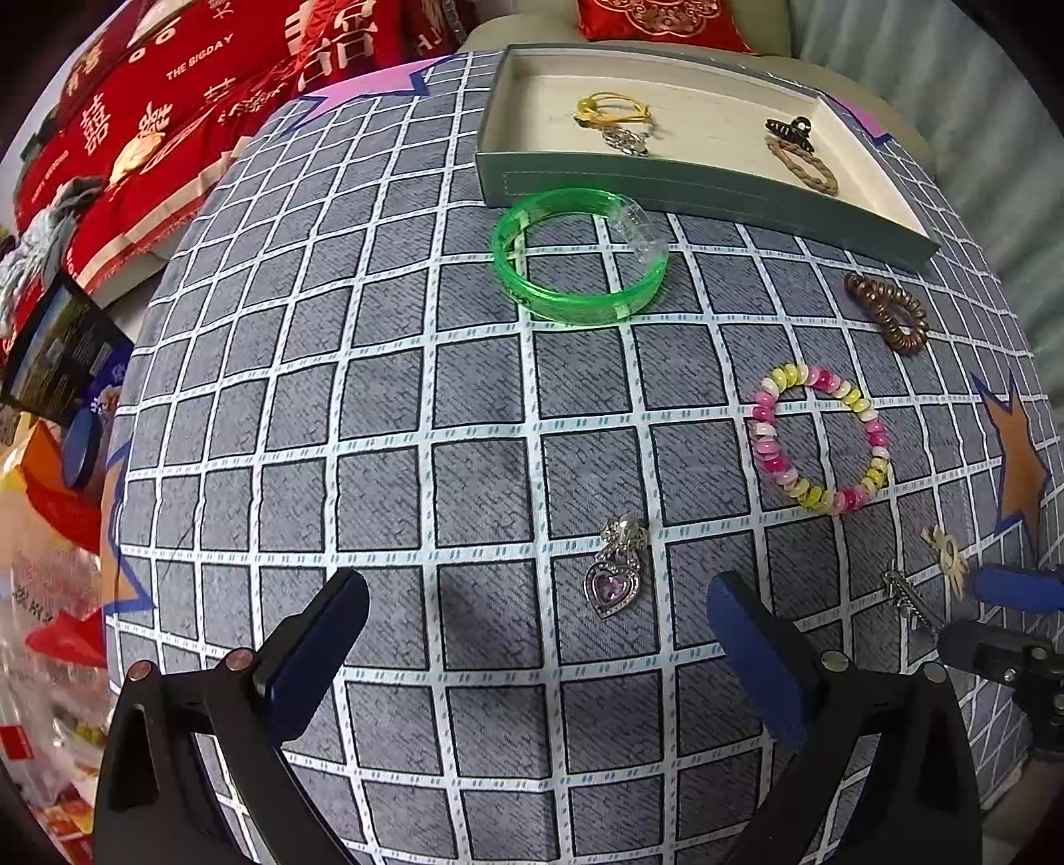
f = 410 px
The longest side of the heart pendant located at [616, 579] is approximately 3.6 cm.
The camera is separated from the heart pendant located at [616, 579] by 13.0 cm.
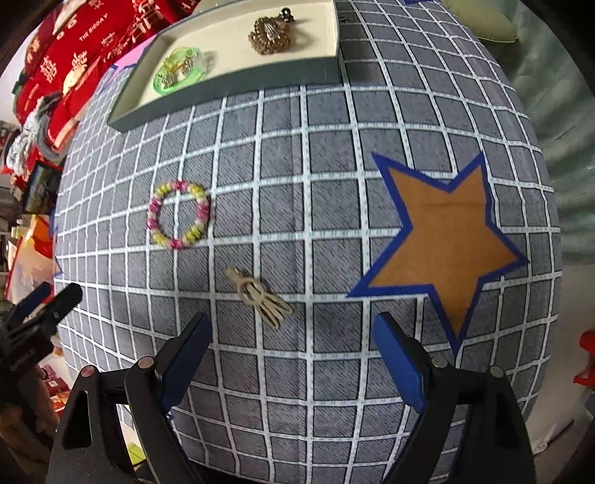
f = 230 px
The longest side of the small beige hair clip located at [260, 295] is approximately 5.8 cm.
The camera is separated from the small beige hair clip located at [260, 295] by 16.3 cm.
